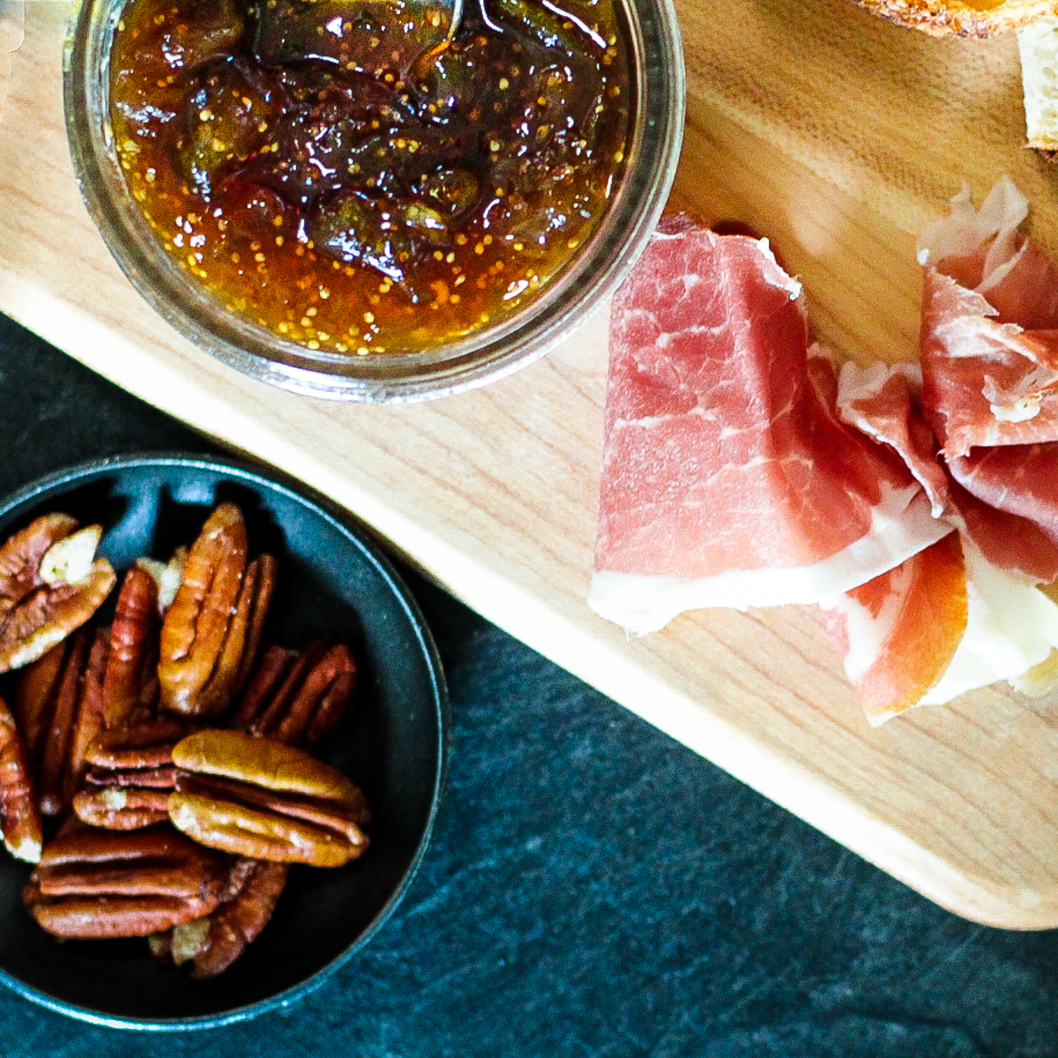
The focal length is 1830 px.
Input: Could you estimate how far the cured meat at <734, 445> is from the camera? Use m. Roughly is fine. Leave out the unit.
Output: 0.28
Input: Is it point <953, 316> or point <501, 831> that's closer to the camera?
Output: point <953, 316>
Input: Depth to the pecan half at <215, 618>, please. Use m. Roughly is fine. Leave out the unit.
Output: 0.29
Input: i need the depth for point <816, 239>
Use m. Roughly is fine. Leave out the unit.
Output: 0.28
